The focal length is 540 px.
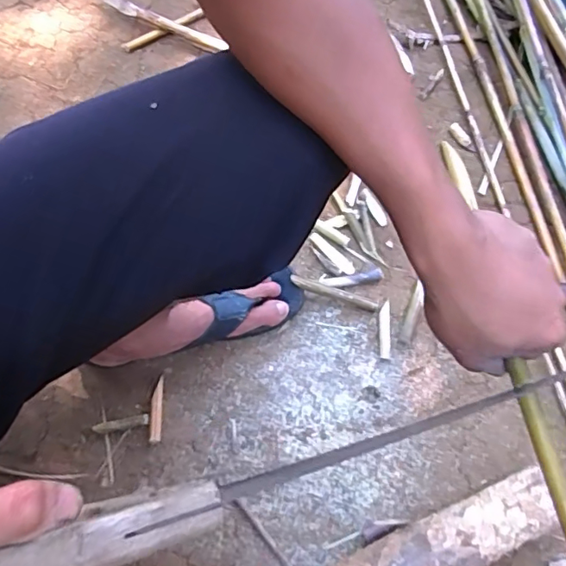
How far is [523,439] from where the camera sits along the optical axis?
0.696 m

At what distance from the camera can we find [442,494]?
2.205 feet

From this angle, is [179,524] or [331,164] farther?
[331,164]

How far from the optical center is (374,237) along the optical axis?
0.769m

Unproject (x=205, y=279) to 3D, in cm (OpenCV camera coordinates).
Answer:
(-5.4, -0.7, 39.1)

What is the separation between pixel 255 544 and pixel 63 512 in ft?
1.416

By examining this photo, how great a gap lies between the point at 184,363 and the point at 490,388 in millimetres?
393

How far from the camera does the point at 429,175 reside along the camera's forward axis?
279 millimetres

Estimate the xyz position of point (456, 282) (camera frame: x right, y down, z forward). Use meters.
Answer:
(0.098, -0.003, 0.300)

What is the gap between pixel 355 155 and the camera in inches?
11.16

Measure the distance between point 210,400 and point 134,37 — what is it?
62.6 cm

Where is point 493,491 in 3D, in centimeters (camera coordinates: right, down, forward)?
(23.6, 22.2, 63.5)

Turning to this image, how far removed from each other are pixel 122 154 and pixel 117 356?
14.16 inches

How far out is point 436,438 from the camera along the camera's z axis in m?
0.697

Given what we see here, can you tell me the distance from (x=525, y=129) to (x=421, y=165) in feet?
2.158

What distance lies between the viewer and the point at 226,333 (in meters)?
0.688

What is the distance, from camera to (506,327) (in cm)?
31.2

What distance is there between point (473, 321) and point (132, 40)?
2.661ft

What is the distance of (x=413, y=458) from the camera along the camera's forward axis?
0.687 meters
